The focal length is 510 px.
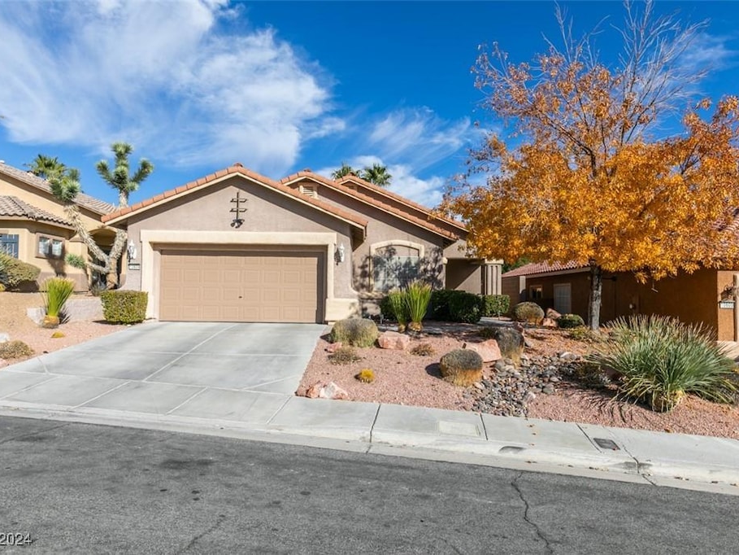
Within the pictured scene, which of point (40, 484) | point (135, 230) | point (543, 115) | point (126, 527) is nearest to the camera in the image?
point (126, 527)

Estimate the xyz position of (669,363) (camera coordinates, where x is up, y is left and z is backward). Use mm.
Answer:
(-1396, -4886, -8206)

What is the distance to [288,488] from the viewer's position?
4.94 metres

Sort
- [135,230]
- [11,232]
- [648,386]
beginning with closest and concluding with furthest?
1. [648,386]
2. [135,230]
3. [11,232]

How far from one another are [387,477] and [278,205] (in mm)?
11706

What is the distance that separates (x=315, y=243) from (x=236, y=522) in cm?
1196

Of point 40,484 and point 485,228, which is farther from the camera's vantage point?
point 485,228

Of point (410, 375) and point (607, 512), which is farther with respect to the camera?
point (410, 375)

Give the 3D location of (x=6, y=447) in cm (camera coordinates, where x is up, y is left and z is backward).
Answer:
(-193, 412, -580)

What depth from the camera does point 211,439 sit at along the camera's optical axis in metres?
6.59

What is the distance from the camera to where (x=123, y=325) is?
14.4m

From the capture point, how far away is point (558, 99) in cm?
1181

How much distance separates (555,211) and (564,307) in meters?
13.9

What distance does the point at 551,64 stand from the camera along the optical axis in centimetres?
1189

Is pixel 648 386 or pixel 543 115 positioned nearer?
pixel 648 386

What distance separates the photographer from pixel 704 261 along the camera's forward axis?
37.1 ft

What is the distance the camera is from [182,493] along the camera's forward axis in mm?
4687

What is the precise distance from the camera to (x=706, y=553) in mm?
4007

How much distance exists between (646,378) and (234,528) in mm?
7037

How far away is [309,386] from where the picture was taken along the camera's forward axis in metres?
8.99

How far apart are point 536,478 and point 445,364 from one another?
3.93 m

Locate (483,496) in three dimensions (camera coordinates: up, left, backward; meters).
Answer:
(-2.15, -1.12, -4.99)

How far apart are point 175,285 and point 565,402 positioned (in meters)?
12.0
